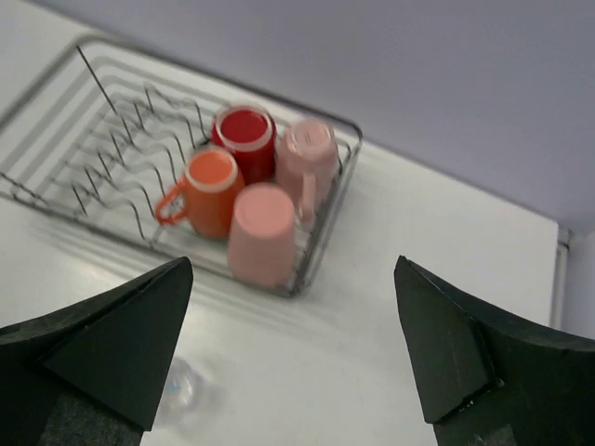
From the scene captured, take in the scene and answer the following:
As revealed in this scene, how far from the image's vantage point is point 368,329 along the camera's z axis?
1.579 feet

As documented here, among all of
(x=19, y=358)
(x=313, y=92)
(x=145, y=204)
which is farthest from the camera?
(x=313, y=92)

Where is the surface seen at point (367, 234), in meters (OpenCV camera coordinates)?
(0.093, 0.020, 0.541)

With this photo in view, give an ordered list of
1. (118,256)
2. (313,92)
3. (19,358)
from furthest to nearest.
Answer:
(313,92), (118,256), (19,358)

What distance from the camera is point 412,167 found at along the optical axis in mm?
605

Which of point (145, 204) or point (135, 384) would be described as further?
point (145, 204)

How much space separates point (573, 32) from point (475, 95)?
0.117 metres

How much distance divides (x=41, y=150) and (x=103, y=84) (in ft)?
0.486

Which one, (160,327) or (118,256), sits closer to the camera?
(160,327)

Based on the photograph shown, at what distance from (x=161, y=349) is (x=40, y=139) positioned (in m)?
0.571

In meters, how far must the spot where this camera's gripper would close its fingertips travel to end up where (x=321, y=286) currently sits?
0.358

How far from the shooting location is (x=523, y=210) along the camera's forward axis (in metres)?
0.597

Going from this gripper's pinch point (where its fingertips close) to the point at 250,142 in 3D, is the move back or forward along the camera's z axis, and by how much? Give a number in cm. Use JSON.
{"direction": "forward", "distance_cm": 30.2}

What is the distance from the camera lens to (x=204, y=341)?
450 mm

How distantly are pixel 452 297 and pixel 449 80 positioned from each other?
437mm

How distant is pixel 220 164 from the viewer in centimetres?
41.3

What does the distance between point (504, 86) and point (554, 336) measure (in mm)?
452

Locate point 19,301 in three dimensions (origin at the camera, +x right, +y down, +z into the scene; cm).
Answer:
(-35.1, 9.8, 44.3)

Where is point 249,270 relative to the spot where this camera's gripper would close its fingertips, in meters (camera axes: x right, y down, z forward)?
(-0.058, 0.038, 0.270)

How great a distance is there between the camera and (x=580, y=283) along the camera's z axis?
55.8 centimetres

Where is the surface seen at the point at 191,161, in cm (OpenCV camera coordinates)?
(-12.8, -6.7, 41.0)

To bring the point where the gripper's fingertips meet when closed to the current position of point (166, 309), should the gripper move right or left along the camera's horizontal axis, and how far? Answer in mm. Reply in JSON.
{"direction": "left", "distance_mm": 41}

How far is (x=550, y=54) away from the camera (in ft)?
1.263

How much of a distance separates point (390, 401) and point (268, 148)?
348mm

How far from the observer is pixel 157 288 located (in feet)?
0.378

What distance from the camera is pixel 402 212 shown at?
0.566m

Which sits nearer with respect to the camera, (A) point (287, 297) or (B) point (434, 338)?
(B) point (434, 338)
